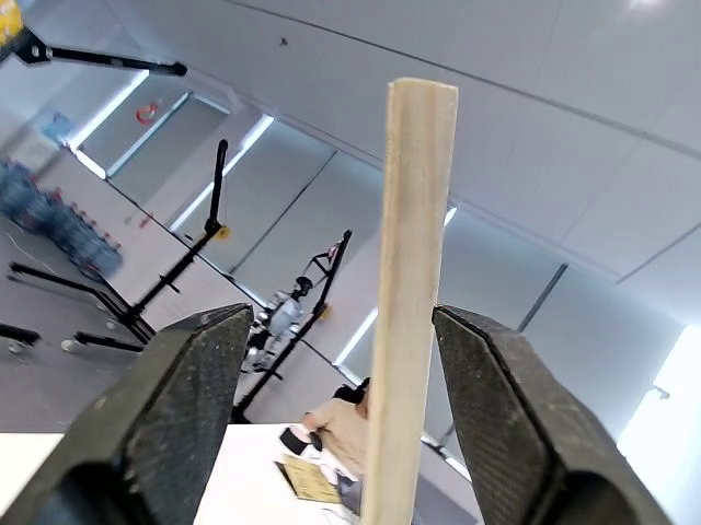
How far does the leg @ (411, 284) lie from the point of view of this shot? 0.110 metres
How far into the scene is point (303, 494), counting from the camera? 0.846 metres
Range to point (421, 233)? 0.108 metres
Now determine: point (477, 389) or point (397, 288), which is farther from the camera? point (397, 288)
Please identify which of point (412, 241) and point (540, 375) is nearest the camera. point (540, 375)
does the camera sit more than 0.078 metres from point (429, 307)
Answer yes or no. yes
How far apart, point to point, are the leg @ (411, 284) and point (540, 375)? 0.053 metres
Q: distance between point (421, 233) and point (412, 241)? 0.004 metres
